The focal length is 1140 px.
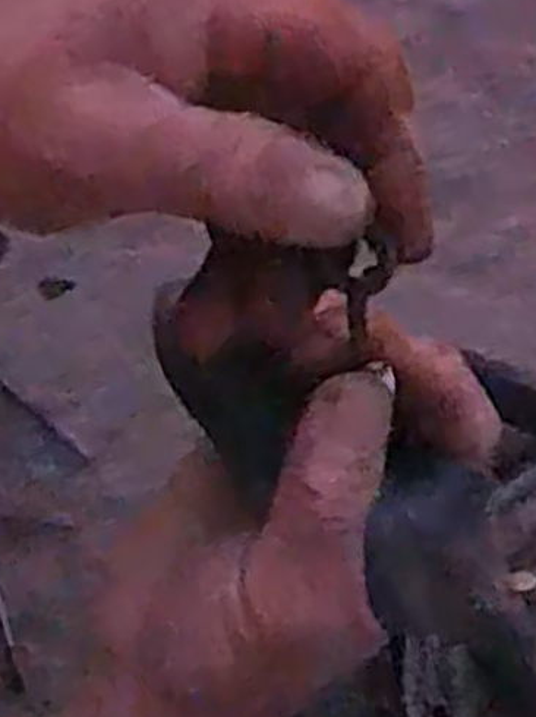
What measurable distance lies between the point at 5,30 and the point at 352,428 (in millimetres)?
119

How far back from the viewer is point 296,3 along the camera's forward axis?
245 millimetres

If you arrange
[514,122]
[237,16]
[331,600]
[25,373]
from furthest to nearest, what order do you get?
[514,122], [25,373], [331,600], [237,16]

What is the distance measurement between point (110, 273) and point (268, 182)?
0.450m

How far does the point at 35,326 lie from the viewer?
677 mm

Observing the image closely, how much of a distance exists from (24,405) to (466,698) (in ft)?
1.042

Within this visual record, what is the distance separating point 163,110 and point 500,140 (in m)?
0.541

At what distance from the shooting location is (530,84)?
29.86 inches

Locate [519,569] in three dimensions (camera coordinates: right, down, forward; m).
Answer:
(0.107, 0.090, 0.487)

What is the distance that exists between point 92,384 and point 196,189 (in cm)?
43.7

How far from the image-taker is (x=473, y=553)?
0.500m

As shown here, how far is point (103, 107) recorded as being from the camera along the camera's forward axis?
0.763 feet

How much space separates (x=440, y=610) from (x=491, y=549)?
3.5 cm

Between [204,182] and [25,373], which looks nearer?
[204,182]

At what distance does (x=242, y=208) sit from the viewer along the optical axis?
0.248m

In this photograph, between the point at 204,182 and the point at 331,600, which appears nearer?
the point at 204,182

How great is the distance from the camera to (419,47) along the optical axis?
0.760 meters

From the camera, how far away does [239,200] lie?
246mm

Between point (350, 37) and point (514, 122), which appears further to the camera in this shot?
point (514, 122)

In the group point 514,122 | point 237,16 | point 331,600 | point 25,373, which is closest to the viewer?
point 237,16

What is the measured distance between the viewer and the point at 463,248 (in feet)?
2.321

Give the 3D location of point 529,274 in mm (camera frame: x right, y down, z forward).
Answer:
(159, -51, 696)

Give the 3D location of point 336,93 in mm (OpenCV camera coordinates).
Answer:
(15, -59, 253)
